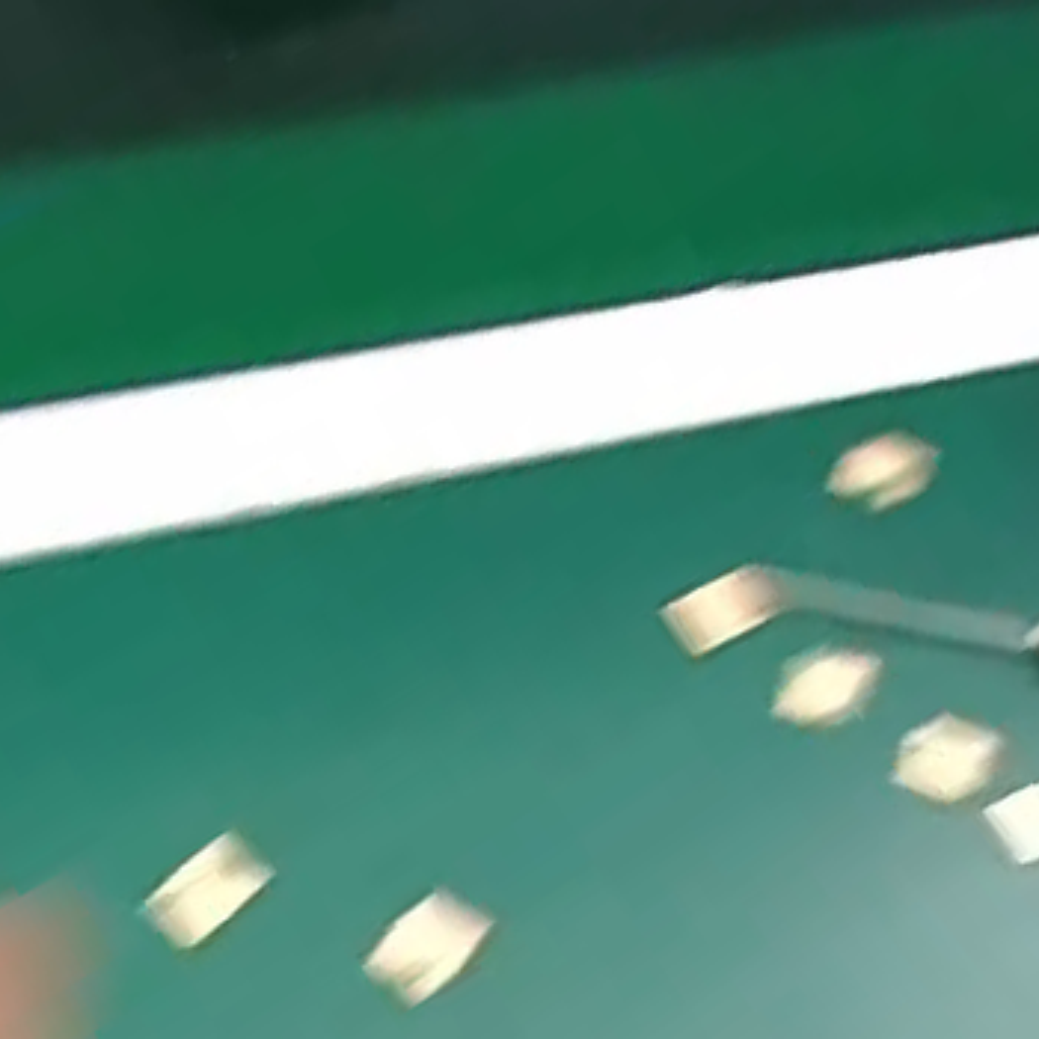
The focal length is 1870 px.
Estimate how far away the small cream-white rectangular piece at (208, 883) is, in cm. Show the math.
Opposite edges: (160, 933), (251, 849)
Real span: about 2.7 cm
Span in pixels = sqrt((251 - 160)^2 + (933 - 849)^2) = 124 px
Depth = focal length * real span / span in pixels = 1870 * 2.7 / 124 = 40.7 cm
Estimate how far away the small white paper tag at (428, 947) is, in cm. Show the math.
Opposite edges: (463, 900), (392, 993)
Real span: about 2.5 cm
Span in pixels = sqrt((463 - 392)^2 + (993 - 900)^2) = 117 px
Depth = focal length * real span / span in pixels = 1870 * 2.5 / 117 = 40.0 cm
